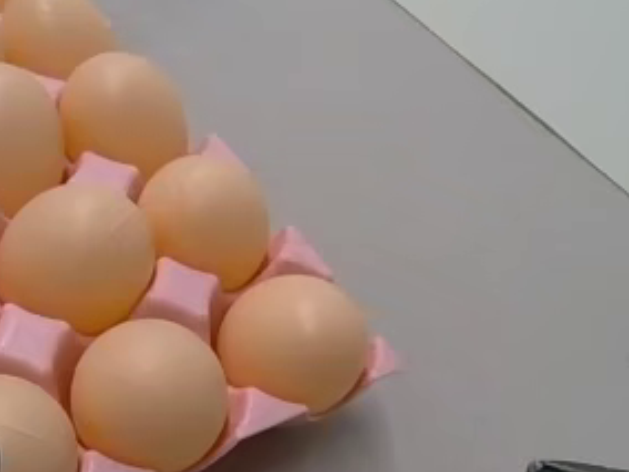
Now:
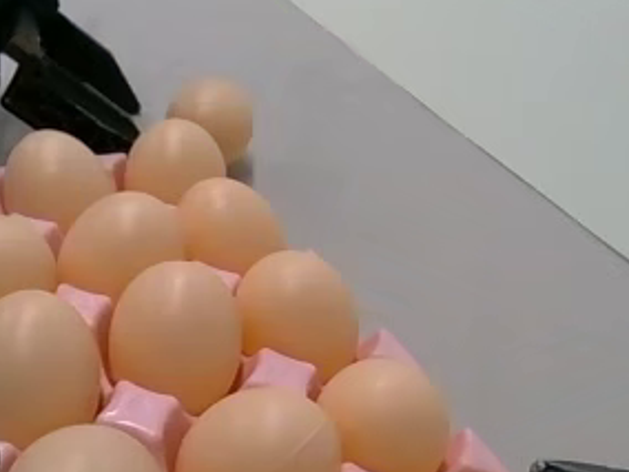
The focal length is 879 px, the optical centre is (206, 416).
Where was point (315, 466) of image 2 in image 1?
[127, 260]
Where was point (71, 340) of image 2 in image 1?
out of view
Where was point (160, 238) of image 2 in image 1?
out of view
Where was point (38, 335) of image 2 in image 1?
out of view
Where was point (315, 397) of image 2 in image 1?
[136, 198]
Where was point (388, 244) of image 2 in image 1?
[236, 60]
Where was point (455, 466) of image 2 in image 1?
[275, 260]
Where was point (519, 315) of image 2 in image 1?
[363, 128]
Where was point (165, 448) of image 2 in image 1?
out of view
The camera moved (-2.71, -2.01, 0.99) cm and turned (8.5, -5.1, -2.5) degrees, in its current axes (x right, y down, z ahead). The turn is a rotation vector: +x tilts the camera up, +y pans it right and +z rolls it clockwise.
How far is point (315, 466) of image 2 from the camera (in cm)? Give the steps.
Same point in image 1: (127, 260)
Lens distortion: small
Corrected for the turn = (127, 260) rotated by (-8.5, 5.1, 2.5) degrees = (210, 391)
Shift in x = 210 − 315 = -105 px
Pixels from centre = 210 − 206 = 4 px
Depth = (focal length × move right − pixels from centre × move ahead) ÷ shift = (879 × (-2.71) − 4 × 0.99) ÷ (-105) = (-2382.09 − 3.96) ÷ (-105) = -2386.05 ÷ (-105) = 22.7 cm
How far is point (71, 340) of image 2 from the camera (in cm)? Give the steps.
Same point in image 1: out of view, so can't triangulate
Estimated depth ≈ 24.3 cm
